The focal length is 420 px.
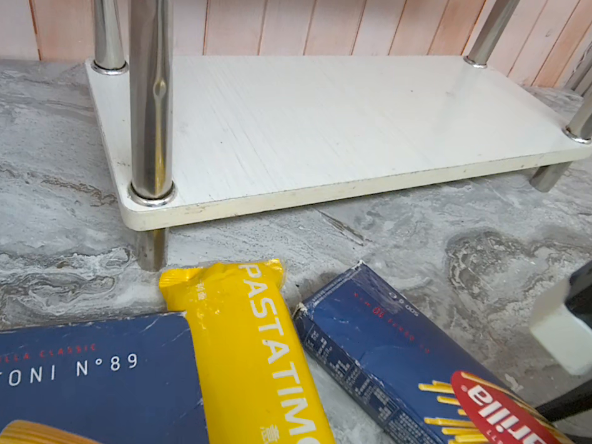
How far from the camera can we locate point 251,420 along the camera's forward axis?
0.214 m

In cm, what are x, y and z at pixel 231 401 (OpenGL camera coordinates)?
(-3.5, -9.0, -22.0)

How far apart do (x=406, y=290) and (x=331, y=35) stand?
406mm

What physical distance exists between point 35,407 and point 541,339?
0.217 m

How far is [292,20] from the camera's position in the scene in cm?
58.5

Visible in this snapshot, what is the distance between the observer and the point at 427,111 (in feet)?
1.440

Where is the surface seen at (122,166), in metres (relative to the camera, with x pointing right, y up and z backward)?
(-0.118, 0.035, -0.275)

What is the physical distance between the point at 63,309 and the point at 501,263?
14.66 inches

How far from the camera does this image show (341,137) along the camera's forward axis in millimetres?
368

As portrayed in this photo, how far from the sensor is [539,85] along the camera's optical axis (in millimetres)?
829

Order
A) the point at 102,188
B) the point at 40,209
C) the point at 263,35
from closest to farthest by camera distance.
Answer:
the point at 40,209
the point at 102,188
the point at 263,35

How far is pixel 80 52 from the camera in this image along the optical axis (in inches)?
20.06

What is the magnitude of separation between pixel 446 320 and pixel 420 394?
11.0 centimetres

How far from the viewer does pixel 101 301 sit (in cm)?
27.5

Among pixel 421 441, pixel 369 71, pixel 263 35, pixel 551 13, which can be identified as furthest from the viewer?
pixel 551 13

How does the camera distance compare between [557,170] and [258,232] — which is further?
[557,170]

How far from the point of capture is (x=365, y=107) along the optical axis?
41.7cm

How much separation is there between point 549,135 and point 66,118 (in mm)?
498

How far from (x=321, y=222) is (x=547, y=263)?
0.225 m

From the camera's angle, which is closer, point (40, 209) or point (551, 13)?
point (40, 209)

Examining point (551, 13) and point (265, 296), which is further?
point (551, 13)

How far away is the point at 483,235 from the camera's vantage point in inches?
16.97

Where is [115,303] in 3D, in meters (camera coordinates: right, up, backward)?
(-0.124, -0.053, -0.277)
